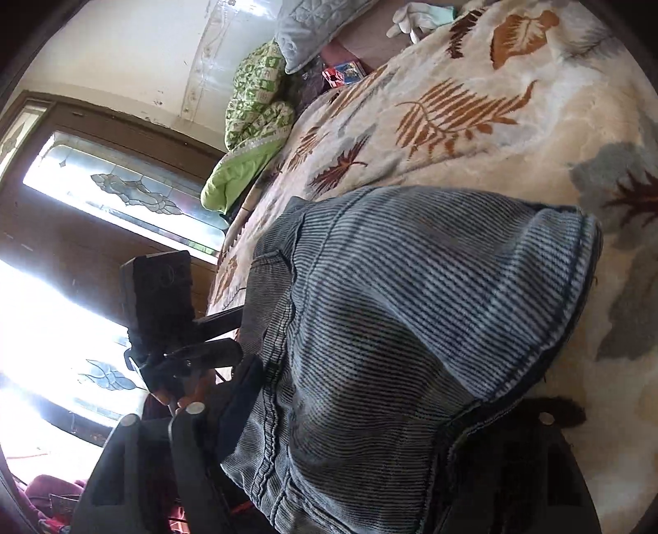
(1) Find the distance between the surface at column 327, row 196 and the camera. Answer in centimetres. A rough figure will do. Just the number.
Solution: 29
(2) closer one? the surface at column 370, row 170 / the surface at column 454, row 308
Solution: surface at column 454, row 308
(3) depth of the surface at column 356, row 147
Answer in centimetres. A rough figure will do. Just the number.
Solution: 29
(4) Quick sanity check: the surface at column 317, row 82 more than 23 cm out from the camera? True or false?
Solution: True.
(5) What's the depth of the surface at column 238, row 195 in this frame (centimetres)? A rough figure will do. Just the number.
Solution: 72
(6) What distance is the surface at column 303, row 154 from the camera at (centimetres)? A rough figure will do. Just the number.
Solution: 48
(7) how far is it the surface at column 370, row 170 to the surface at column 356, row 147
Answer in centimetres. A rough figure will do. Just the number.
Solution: 8
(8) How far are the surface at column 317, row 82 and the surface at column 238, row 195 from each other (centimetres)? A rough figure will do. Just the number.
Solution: 42
